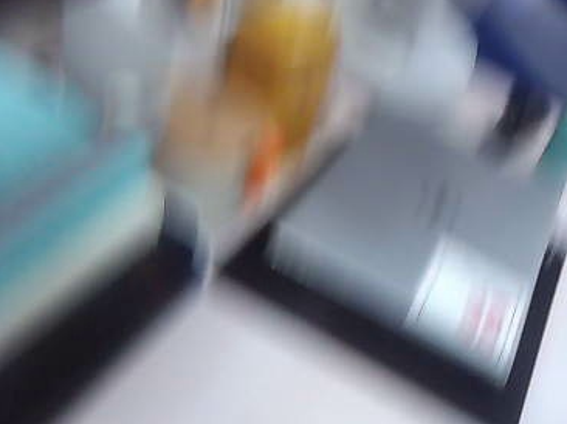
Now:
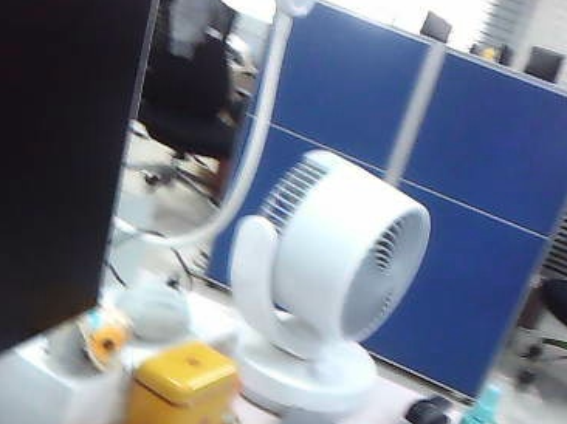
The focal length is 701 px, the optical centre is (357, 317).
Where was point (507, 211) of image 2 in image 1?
out of view
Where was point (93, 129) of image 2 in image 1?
out of view
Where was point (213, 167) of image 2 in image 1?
out of view
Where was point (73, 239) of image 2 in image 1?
out of view
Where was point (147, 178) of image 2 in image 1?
out of view
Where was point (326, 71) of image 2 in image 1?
out of view
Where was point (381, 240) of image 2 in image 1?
out of view
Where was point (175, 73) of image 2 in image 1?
out of view
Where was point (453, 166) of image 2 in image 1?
out of view
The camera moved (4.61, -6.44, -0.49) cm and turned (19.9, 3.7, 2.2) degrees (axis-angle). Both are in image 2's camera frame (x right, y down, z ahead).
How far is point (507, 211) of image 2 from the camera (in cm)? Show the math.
Match in image 1: out of view, so can't triangulate
Estimated depth ≈ 260.0 cm
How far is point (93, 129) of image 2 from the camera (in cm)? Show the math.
Match in image 1: out of view, so can't triangulate
Estimated depth ≈ 46.9 cm
